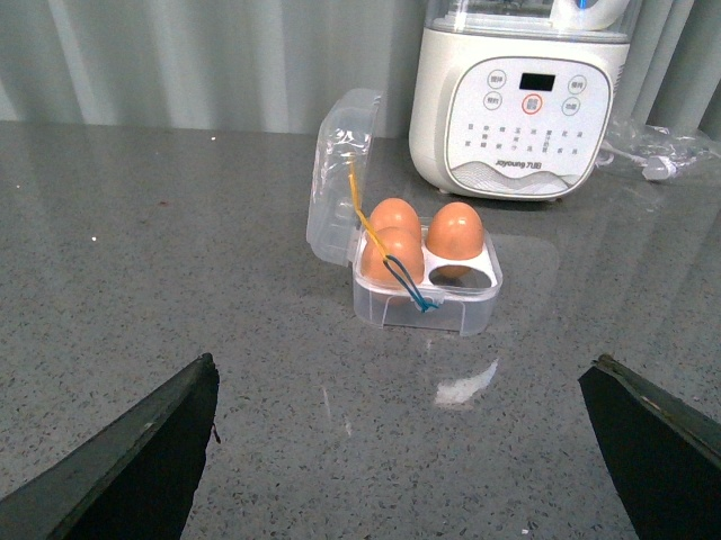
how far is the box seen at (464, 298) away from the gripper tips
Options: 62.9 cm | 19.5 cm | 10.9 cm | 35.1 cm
19.5 cm
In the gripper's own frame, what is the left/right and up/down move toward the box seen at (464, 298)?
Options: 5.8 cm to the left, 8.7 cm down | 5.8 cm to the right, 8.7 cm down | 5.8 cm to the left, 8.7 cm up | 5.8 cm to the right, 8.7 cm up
5.8 cm to the right, 8.7 cm down
